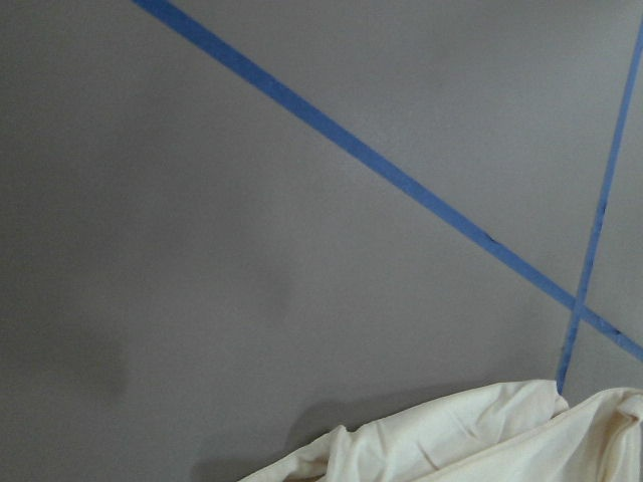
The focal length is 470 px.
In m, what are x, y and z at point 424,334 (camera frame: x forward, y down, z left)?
(0.255, 0.050, -0.056)

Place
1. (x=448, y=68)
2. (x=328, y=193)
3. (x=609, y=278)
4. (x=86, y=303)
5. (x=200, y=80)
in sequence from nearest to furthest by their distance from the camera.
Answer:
1. (x=86, y=303)
2. (x=200, y=80)
3. (x=328, y=193)
4. (x=448, y=68)
5. (x=609, y=278)

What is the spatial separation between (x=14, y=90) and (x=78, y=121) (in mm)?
23

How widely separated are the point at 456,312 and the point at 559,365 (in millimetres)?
98

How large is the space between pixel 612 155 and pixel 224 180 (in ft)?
1.007

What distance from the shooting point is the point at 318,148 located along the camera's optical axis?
9.03 inches

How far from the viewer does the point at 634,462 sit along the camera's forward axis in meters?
0.297

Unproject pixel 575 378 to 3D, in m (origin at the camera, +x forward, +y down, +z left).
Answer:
(0.317, 0.091, -0.172)

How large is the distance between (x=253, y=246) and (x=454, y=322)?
5.03 inches

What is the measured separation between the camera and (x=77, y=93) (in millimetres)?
178

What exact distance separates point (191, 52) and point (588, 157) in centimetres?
28.8

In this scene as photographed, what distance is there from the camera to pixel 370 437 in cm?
22.0

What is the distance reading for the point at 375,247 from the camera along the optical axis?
0.793 ft

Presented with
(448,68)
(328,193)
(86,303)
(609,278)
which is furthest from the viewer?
(609,278)

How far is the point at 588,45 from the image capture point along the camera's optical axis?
0.350 metres

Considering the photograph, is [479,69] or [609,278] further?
[609,278]

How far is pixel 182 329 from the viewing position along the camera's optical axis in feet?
0.633

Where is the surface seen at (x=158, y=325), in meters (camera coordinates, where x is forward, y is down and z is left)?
(0.188, 0.033, 0.066)

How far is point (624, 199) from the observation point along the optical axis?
36.1 centimetres

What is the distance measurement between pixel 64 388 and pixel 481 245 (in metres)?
0.226

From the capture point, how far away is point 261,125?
215 mm

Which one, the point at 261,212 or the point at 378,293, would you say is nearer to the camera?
the point at 261,212

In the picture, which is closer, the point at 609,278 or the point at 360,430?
the point at 360,430
